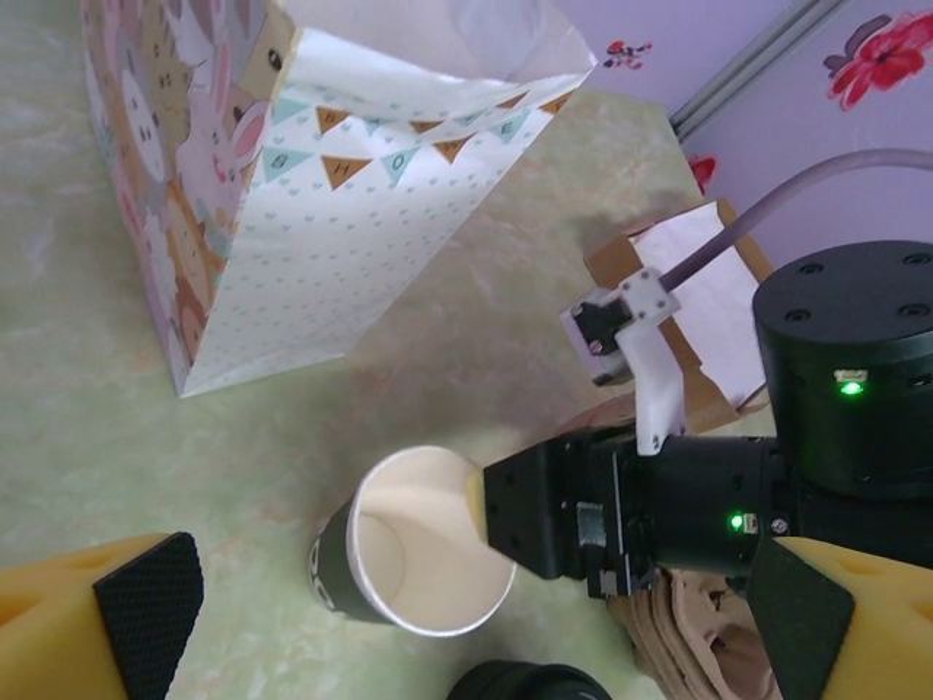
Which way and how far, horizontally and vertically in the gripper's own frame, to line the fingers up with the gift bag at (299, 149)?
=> Left: 5.5 cm / up: 4.0 cm.
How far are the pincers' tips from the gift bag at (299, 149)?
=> 13.3 cm.
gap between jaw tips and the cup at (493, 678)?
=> 28.9 cm.
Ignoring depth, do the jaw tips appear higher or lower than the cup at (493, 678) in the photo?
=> Higher.
